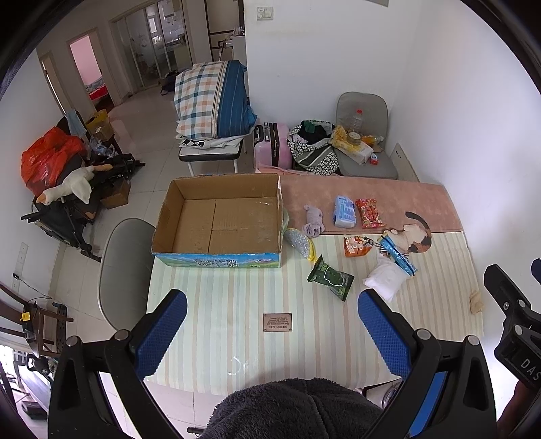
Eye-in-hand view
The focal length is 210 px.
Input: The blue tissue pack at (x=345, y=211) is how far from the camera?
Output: I'd estimate 22.8 in.
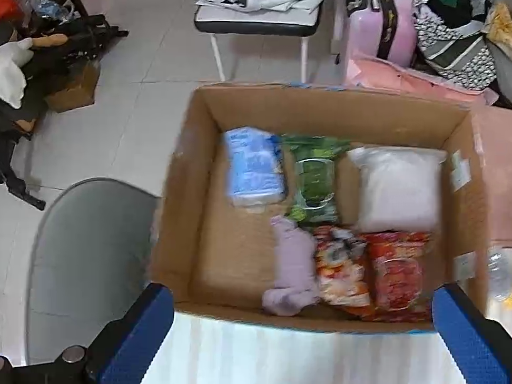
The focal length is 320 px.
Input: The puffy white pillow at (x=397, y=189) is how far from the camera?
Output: I'd estimate 13.4 in.
